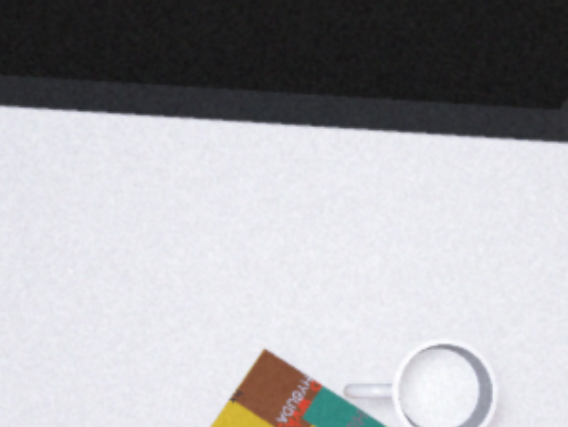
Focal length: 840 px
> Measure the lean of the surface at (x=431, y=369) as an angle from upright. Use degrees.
approx. 90°
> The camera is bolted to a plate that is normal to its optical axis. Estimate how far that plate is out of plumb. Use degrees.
approx. 77°
